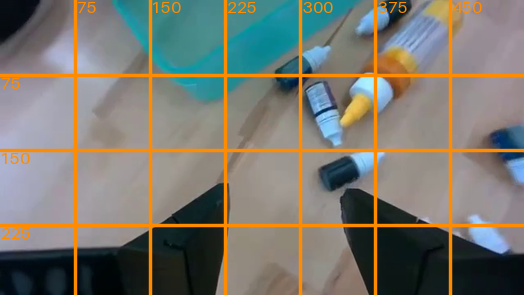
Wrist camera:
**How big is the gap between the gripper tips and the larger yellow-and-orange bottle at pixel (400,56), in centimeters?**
13.8 centimeters

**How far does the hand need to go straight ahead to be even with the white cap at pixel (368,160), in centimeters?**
7.4 centimeters

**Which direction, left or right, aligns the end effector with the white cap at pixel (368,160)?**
Right

